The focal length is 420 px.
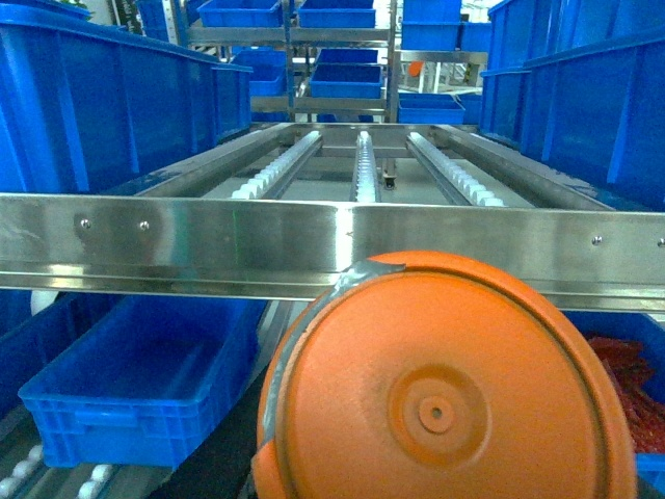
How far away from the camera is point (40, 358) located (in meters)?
0.95

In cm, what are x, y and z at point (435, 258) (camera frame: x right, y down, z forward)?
(1.8, 0.0, 7.7)

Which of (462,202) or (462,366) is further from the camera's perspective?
(462,202)

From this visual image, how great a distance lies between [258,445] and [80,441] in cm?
83.6

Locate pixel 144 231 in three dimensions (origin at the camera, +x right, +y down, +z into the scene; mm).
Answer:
(-176, -25, 375)

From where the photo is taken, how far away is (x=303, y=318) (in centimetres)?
7.9

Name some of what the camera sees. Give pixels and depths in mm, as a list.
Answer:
- orange cap (446, 390): 74 mm

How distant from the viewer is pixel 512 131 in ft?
2.98

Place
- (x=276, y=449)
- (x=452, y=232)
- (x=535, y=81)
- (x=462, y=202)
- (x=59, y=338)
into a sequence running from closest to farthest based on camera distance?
(x=276, y=449), (x=452, y=232), (x=462, y=202), (x=535, y=81), (x=59, y=338)

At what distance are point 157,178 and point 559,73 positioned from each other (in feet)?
1.90

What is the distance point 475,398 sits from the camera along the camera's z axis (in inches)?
2.87

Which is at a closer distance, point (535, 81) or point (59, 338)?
point (535, 81)

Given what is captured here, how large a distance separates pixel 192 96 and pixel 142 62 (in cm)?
17.4

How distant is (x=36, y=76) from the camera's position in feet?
1.17

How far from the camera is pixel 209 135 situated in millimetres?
768

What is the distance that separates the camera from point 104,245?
382mm

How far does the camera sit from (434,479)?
0.225 feet
